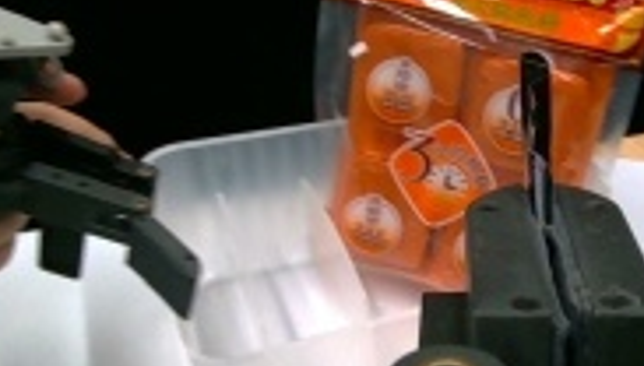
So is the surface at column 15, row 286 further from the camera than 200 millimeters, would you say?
yes
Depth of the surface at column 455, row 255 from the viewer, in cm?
43.0 centimeters
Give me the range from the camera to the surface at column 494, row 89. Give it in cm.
40.1 centimeters
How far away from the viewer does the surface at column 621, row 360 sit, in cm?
7.3 centimeters
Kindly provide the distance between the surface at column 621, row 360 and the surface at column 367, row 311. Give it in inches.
12.1 inches
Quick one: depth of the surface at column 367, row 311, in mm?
376 millimeters
